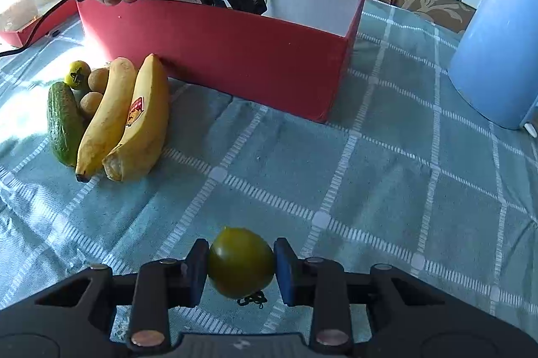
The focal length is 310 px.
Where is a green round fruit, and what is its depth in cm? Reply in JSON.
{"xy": [242, 265], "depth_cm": 12.7}
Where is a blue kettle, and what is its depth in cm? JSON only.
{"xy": [494, 84], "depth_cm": 29.2}
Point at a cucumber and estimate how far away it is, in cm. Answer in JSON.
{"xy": [65, 122], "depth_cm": 25.2}
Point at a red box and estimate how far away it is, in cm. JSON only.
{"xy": [279, 63], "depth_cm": 26.2}
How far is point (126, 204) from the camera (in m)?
0.237
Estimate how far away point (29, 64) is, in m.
0.363
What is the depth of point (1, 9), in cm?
38.4
